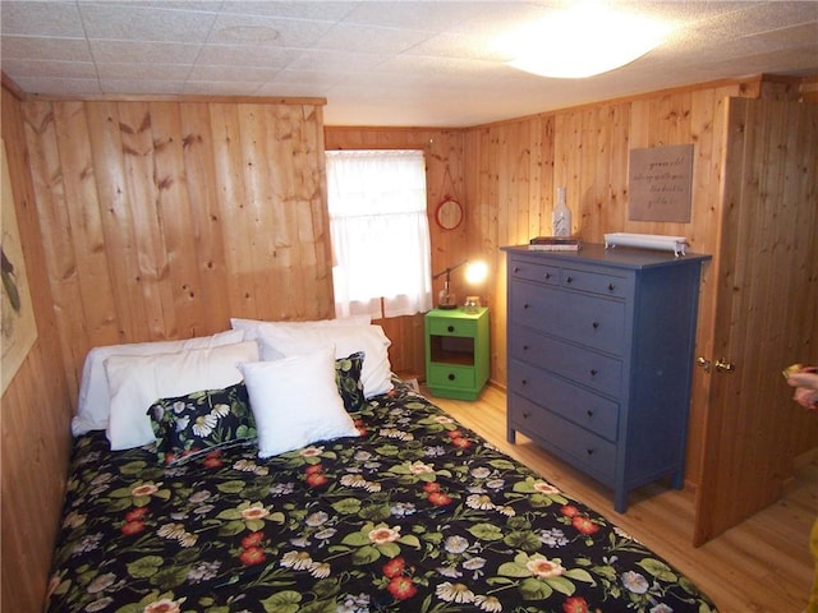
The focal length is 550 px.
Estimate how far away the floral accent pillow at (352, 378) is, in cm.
255.5
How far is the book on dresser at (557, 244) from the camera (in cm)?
322.1
